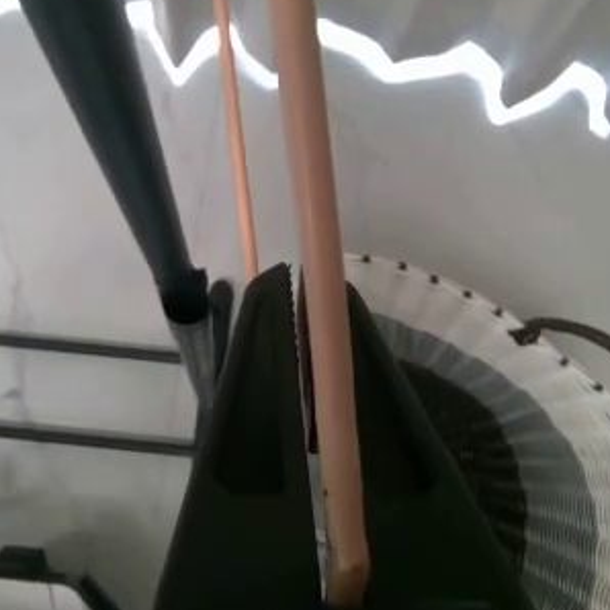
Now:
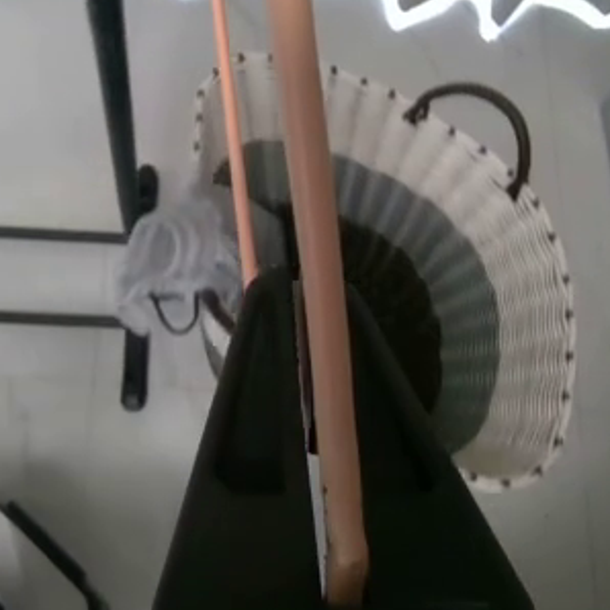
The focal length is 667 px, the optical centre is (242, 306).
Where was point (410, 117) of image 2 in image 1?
[517, 336]
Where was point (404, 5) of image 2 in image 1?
[508, 99]
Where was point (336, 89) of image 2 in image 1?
[435, 294]
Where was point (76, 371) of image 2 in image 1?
[139, 494]
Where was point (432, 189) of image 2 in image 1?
[533, 389]
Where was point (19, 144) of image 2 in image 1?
[93, 249]
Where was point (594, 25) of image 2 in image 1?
out of view
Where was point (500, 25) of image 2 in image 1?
out of view
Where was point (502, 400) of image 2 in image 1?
out of view
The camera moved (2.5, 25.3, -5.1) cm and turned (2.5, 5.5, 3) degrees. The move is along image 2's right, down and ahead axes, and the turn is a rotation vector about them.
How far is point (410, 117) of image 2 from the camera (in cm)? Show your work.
Match in image 1: (517, 336)
Lens distortion: small
Without the rotation = (517, 336) rotated by (-2.5, -5.5, -3) degrees = (447, 351)
Disparity in y = 351 - 117 = 234 px
Pixels from centre = 351 - 306 = 45 px
Depth = (focal length · move down - pixels from centre · move ahead) / disparity = (667 · 25.3 - 45 · (-5.1)) / 234 = (16875.1 - (-229.5)) / 234 = 17104.6 / 234 = 73.1 cm
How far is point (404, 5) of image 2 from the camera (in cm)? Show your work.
Match in image 1: (508, 99)
Lens distortion: small
Without the rotation = (508, 99) rotated by (-2.5, -5.5, -3) degrees = (424, 125)
Disparity in y = 125 - 5 = 120 px
Pixels from centre = 125 - 306 = -181 px
Depth = (focal length · move down - pixels from centre · move ahead) / disparity = (667 · 25.3 - (-181) · (-5.1)) / 120 = (16875.1 - 923.1) / 120 = 15952 / 120 = 132.9 cm
